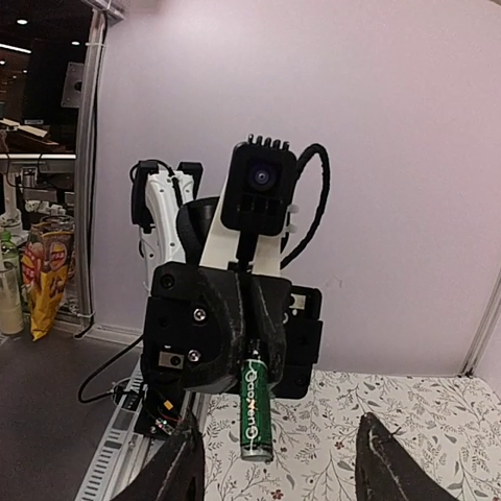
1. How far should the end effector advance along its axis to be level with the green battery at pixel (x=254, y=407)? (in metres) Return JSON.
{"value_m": 0.012}
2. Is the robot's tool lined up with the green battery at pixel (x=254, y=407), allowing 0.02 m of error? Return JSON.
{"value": true}
